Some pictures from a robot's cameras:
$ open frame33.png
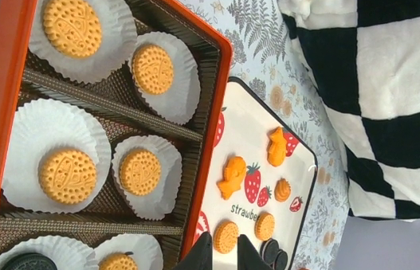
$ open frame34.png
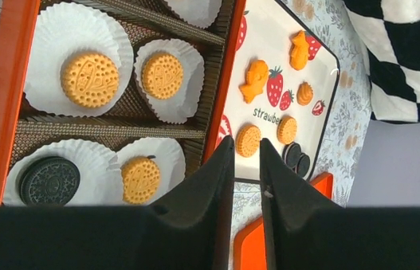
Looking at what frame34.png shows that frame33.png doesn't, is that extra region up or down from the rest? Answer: down
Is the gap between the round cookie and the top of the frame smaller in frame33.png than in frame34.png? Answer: no
